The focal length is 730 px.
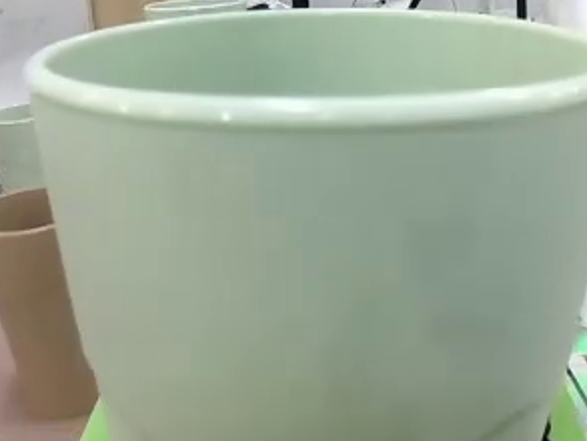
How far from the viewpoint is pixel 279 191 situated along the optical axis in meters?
0.06

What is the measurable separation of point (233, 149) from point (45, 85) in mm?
25

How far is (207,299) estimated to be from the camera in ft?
0.23

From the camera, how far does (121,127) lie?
2.58 inches

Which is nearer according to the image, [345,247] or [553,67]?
[345,247]

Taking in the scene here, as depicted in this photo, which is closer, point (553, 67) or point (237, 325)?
point (237, 325)

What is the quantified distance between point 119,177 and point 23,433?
493 mm

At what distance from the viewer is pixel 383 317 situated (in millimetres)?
70

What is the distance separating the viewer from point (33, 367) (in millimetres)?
493

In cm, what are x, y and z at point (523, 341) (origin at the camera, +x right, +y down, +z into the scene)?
(2.6, 1.4, 7.9)

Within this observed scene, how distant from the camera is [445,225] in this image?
6.7 cm

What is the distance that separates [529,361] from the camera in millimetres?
83

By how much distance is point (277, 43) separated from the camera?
0.12 meters

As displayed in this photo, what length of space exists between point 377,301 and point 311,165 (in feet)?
0.05

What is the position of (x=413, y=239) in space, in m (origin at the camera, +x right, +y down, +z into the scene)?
(0.011, 0.002, 0.067)

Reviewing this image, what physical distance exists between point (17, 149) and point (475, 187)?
732 mm

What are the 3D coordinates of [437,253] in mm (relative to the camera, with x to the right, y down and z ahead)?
(14, 3, 68)

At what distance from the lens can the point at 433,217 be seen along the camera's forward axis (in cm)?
6.6
